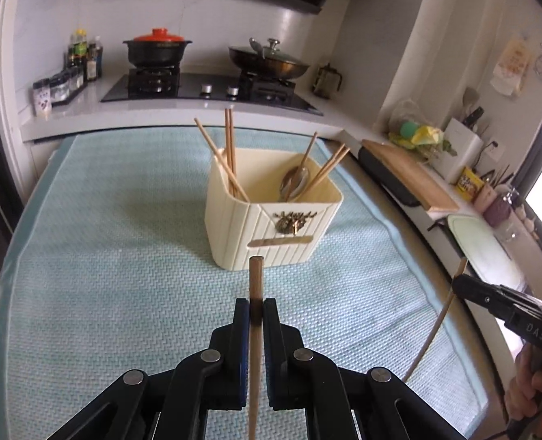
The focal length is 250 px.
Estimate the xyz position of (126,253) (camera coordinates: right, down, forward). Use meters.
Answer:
(-0.205, 0.044, 0.312)

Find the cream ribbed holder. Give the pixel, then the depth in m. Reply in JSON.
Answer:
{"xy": [275, 233], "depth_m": 0.317}

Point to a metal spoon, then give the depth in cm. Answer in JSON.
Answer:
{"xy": [299, 180], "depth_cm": 39.3}

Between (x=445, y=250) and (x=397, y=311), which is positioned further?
(x=445, y=250)

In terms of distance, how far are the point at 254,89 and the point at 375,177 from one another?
0.538 meters

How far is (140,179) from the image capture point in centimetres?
44.1

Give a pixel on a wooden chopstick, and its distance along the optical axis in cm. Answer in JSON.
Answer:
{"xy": [255, 355], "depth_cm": 12.3}

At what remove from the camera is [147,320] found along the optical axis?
0.260m

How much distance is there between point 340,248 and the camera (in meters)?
0.447

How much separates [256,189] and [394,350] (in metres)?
0.340

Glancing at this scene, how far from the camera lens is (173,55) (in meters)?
0.688

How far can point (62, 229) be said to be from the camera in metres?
0.305

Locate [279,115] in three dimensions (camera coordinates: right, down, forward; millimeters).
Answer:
(29, -325, 729)

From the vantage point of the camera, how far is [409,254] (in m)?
0.502

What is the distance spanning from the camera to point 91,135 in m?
0.514

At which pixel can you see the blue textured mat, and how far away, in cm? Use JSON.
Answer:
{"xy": [113, 278], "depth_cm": 28.3}

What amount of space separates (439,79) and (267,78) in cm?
73.8

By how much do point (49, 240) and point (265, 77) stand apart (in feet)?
2.819

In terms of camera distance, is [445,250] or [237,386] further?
[445,250]

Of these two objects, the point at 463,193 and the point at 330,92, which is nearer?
the point at 463,193

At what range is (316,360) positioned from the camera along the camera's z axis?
6.7 cm
